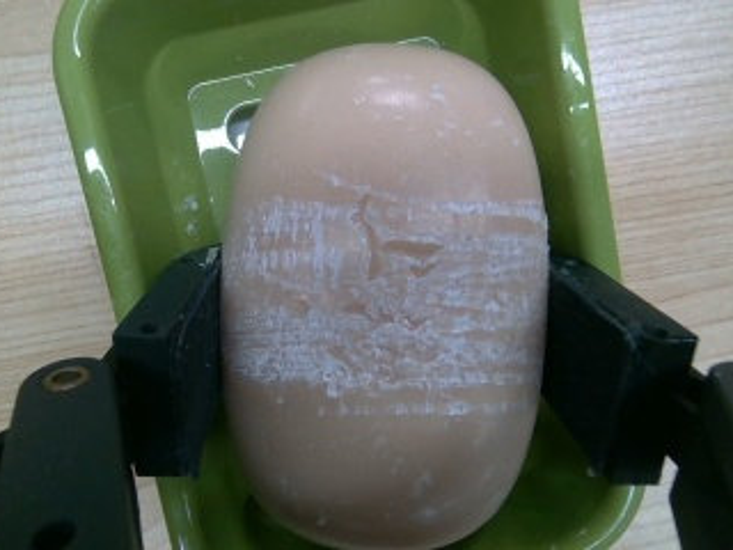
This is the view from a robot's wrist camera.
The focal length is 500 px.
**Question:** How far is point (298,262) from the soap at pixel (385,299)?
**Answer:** ~14 mm

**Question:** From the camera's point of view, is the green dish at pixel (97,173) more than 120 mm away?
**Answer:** no

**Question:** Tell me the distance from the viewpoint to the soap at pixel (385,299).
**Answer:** ~72 mm

